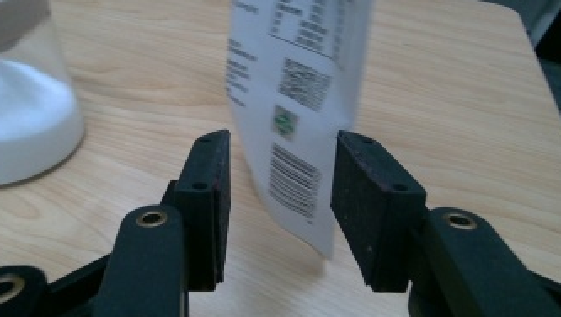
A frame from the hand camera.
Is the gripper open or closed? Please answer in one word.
Open

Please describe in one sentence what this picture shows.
A white printed item bearing a barcode and a square code stands between two black gripper fingers above a light wooden surface, with part of a clear container holding something white at the left.

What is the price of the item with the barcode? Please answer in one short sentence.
The price cannot be determined from this photo.

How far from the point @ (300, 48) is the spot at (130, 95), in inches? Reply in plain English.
The distance separating the spot at (130, 95) and the point @ (300, 48) is roughly 6.3 inches.

